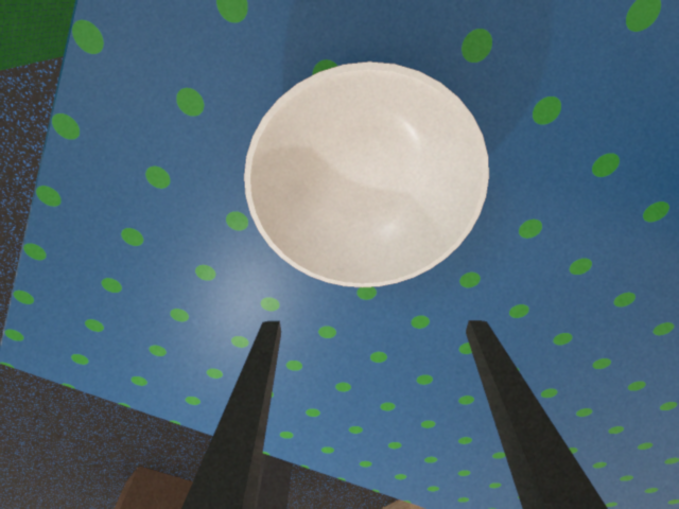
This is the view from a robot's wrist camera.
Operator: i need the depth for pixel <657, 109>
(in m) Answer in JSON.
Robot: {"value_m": 0.213}
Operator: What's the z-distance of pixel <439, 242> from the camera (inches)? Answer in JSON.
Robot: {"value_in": 8.9}
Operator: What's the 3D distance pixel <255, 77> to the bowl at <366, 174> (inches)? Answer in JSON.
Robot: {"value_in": 3.4}
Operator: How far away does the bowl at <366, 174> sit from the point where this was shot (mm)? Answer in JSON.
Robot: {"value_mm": 236}
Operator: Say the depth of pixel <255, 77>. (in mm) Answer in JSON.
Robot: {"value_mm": 208}
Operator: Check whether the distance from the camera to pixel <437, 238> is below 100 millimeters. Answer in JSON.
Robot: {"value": false}
